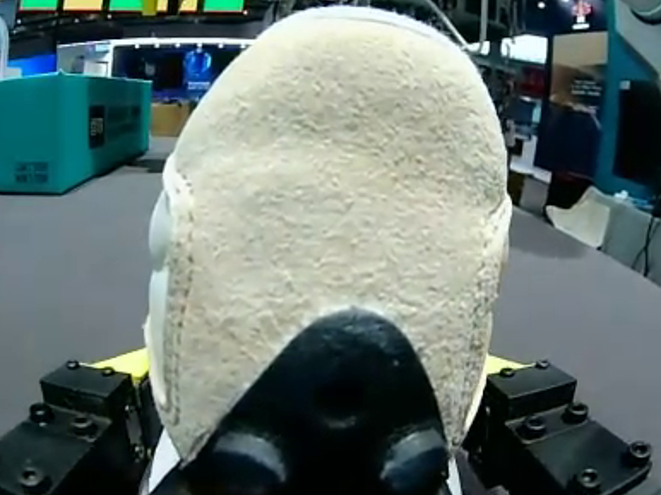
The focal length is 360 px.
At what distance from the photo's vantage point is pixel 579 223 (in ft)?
5.80

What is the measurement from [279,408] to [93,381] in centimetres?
4.9

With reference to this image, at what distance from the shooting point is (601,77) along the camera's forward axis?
2.88 m

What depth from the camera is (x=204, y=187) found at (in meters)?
0.05

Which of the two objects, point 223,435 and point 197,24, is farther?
point 197,24

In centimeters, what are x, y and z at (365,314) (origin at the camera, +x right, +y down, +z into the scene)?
(0.5, 1.0, 5.1)

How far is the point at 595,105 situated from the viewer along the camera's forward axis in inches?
122.90

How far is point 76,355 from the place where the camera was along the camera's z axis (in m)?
0.13

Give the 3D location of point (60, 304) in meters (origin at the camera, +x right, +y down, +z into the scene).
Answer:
(-0.150, 0.035, 0.161)

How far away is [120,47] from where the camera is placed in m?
4.24

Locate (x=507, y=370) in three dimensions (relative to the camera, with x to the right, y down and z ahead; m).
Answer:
(0.045, 0.032, 0.080)

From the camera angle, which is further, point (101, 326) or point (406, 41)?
point (101, 326)

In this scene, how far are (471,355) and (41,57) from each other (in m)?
6.45

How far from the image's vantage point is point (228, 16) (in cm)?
458.1

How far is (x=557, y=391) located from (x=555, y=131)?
493.0 centimetres

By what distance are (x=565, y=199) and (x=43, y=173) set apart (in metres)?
4.16

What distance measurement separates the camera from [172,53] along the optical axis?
4509 millimetres

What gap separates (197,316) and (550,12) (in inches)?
208.92

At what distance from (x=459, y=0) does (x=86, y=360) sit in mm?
2732

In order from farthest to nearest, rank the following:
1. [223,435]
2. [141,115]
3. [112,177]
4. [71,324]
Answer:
[141,115]
[112,177]
[71,324]
[223,435]

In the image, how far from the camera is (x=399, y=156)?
0.175ft

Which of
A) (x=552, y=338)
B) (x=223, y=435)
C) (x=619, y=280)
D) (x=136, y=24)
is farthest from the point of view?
(x=136, y=24)
